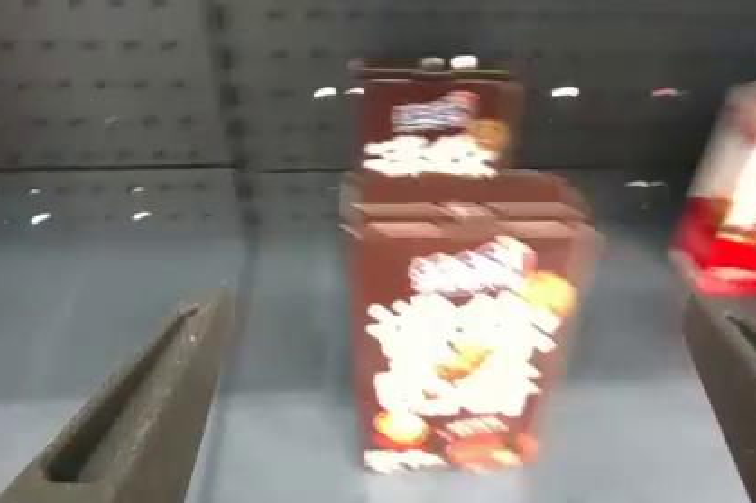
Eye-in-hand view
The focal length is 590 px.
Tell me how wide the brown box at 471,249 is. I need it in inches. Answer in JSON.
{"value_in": 3.6}

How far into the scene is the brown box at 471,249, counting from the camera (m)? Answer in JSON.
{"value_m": 0.225}

